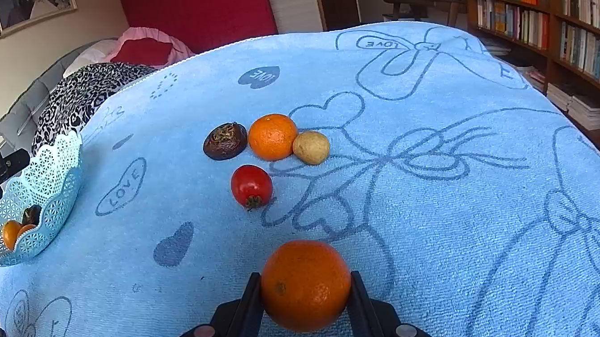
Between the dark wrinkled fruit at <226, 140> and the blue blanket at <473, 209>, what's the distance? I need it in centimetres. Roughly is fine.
20

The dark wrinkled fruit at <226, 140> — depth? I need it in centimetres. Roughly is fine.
22

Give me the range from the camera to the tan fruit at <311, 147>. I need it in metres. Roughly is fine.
0.19

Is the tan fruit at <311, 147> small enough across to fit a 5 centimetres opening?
yes

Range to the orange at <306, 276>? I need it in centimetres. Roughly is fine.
10

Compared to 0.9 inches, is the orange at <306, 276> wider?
yes

